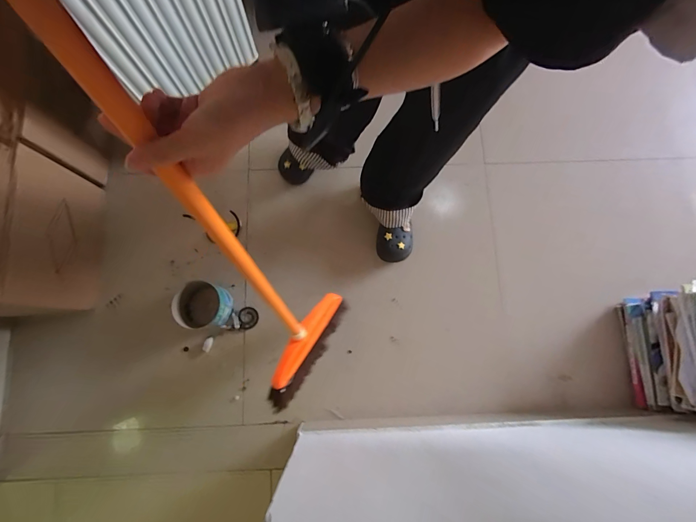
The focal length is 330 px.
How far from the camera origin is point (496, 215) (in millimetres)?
1123

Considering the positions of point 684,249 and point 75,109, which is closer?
point 75,109

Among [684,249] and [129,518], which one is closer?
[129,518]

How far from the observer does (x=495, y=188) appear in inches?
44.62

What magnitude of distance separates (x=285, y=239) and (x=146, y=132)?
752 millimetres

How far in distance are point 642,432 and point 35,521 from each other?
4.821ft

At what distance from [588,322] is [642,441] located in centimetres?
34.6

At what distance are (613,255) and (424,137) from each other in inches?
31.39

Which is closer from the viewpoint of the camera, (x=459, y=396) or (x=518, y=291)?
(x=459, y=396)

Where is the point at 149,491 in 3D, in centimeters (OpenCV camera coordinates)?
(-54.7, 63.8, 92.0)

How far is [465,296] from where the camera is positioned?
1.081 m

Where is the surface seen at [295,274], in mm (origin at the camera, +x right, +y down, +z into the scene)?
(-159, 40, 1014)

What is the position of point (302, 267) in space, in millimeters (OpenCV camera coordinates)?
(-140, 20, 1025)

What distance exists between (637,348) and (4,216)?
1.606 meters

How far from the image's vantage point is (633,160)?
112.6 cm

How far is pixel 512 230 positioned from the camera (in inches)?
44.01

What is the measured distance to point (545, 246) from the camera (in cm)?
110.1

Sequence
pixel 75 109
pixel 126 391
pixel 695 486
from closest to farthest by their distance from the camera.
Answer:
pixel 695 486 < pixel 75 109 < pixel 126 391

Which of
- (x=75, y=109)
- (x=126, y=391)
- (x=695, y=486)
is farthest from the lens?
(x=126, y=391)

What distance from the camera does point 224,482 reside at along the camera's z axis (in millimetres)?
968

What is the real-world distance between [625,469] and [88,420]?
133.7 cm

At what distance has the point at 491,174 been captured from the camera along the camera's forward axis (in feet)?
3.714

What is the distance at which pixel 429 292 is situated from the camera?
1098mm
